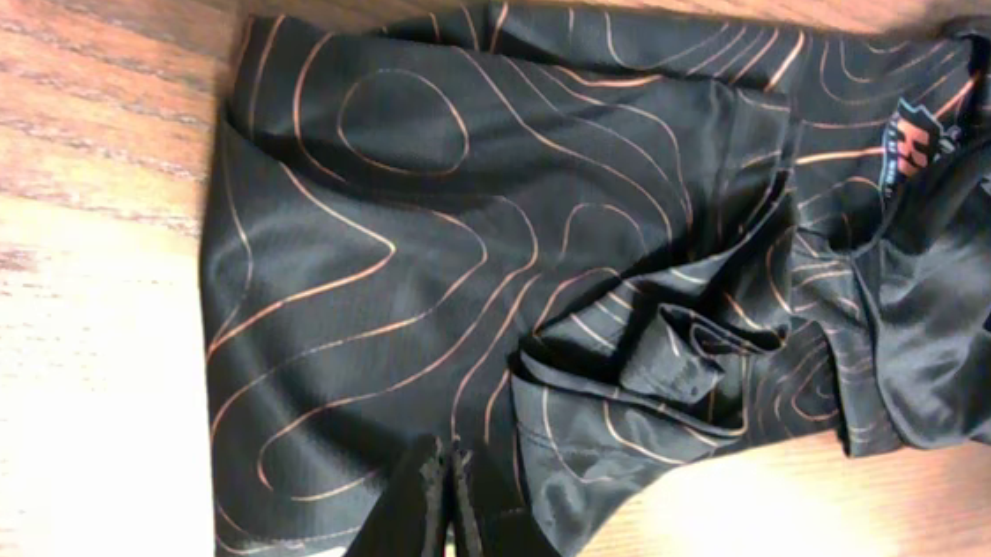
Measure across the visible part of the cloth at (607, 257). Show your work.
Actual size ≈ 19.6 cm
Opposite edges: (601, 10), (615, 508)
Size in pixels = √((615 - 601)² + (508 - 10)²) = 498 px
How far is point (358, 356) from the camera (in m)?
0.184
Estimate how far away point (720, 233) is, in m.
0.221
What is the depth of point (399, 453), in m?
0.195
